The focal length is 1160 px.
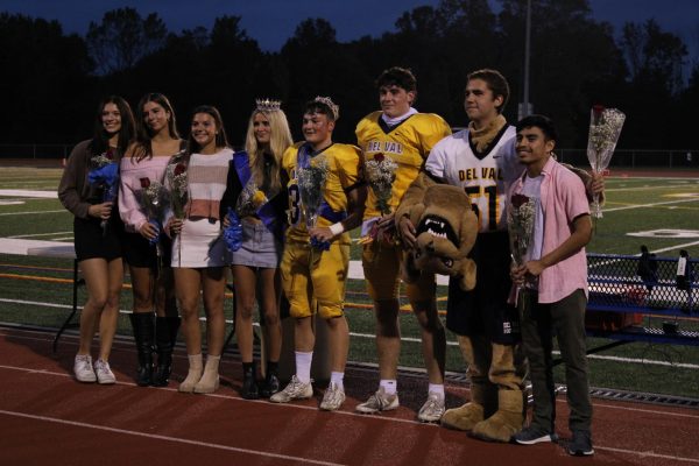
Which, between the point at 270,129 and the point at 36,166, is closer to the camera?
the point at 270,129

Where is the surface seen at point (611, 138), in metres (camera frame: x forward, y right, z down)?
(6.05, 1.37, -0.50)

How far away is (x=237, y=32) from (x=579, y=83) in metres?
23.7

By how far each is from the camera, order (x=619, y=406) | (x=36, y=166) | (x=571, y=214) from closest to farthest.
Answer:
(x=571, y=214), (x=619, y=406), (x=36, y=166)

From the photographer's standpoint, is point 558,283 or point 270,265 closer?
point 558,283

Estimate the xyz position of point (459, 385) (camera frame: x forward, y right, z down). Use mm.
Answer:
(7762, 738, 1019)

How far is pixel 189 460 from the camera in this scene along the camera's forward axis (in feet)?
19.5

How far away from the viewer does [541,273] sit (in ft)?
19.8

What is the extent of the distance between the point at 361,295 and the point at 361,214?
204 inches

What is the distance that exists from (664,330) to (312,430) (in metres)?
2.19

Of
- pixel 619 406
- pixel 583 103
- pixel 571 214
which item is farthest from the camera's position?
pixel 583 103

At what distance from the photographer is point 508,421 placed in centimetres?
632

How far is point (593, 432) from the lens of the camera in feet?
21.4

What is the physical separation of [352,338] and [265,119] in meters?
2.92

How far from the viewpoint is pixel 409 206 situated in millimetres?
6430

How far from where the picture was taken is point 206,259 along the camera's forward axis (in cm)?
745

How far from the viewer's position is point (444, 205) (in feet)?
20.4

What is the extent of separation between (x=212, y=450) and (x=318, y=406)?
1.15 meters

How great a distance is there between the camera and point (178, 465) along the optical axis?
5879 mm

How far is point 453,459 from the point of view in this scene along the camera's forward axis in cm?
598

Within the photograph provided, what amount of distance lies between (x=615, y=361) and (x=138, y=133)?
155 inches

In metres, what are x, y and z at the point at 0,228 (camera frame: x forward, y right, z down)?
(20.08, -6.05, -0.07)
